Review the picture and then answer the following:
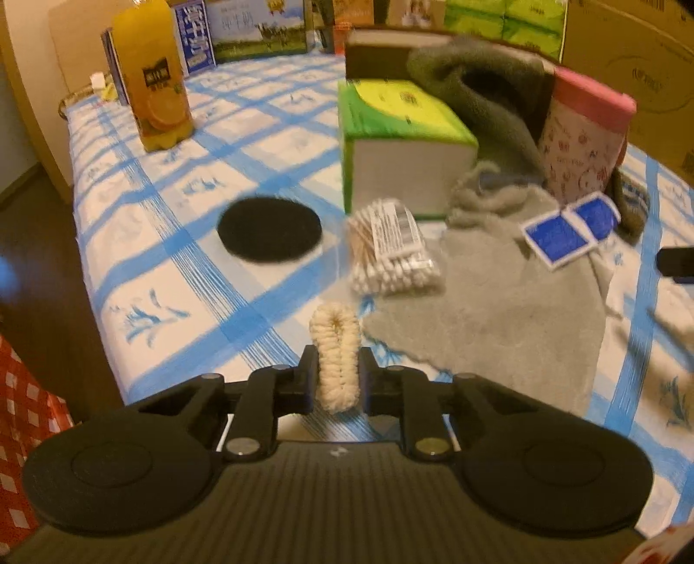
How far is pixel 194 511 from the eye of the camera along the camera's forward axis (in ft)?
0.130

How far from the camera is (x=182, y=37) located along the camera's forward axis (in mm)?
598

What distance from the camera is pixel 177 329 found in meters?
0.198

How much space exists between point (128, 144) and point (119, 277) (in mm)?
326

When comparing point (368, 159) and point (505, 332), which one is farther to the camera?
point (368, 159)

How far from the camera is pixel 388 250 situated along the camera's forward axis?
20.1 centimetres

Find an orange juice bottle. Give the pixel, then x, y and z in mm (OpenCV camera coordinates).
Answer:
(152,73), at (-241, -260, 308)

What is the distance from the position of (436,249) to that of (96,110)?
0.975 meters

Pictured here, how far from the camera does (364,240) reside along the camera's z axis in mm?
219

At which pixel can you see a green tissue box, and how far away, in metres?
(399,143), 0.208 metres

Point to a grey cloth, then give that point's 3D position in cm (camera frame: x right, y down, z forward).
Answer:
(498, 303), at (10.4, 1.9, 19.1)

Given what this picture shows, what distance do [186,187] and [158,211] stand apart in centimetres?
4.3

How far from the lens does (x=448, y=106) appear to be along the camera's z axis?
24.4 centimetres

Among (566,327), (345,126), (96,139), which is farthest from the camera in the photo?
(96,139)

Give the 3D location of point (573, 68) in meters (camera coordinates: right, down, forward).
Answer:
(0.482, -0.422, 0.426)

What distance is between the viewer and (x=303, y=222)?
253 millimetres

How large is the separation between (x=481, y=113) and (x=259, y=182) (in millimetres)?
219

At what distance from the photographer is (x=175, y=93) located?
0.351 metres

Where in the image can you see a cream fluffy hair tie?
[336, 347]

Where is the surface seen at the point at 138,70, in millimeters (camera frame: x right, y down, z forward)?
(-259, -263, 297)

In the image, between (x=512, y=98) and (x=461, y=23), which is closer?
(x=512, y=98)
